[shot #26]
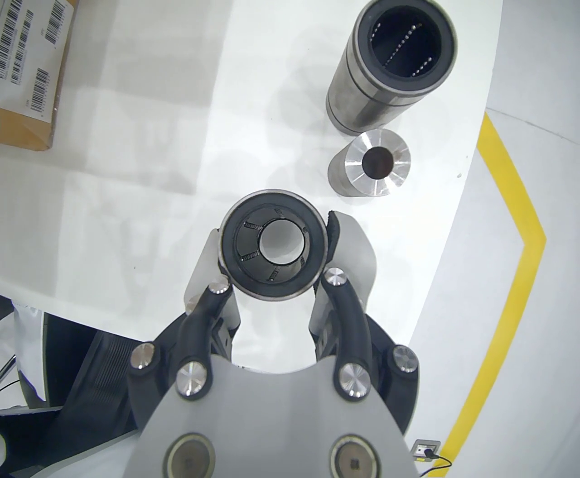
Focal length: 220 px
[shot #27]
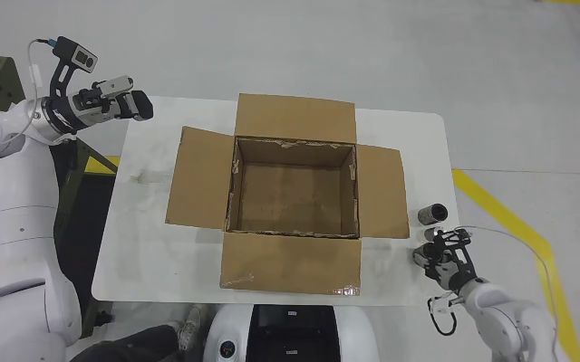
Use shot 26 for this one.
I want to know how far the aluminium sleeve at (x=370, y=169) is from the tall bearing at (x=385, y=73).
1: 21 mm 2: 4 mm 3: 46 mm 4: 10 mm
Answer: 3: 46 mm
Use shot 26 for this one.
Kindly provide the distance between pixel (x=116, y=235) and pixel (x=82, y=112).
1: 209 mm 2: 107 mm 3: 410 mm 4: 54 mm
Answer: 2: 107 mm
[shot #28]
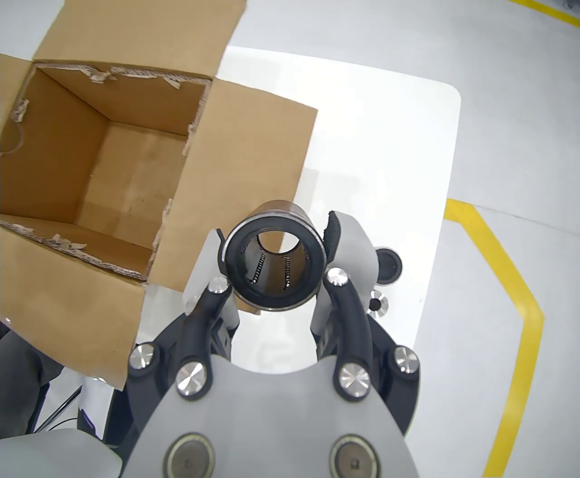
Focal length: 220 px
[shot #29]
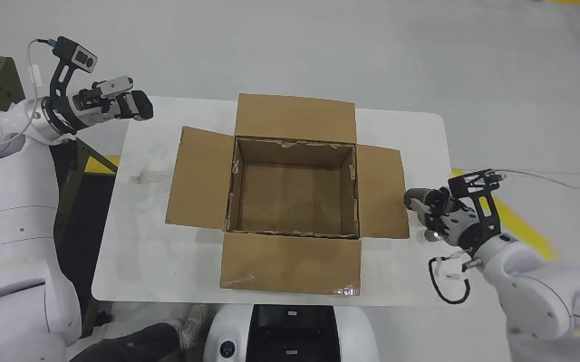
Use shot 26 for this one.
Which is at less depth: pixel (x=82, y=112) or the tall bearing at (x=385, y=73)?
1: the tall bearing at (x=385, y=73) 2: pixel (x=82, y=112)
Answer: 1: the tall bearing at (x=385, y=73)
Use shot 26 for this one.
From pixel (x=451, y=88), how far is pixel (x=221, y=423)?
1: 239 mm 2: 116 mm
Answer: 1: 239 mm
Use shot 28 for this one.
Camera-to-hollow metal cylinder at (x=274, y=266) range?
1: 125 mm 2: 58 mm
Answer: 1: 125 mm
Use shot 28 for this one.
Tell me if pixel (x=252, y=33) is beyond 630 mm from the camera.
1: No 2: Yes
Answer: 2: Yes
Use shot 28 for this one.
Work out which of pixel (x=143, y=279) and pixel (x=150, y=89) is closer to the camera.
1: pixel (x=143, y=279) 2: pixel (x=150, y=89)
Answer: 1: pixel (x=143, y=279)
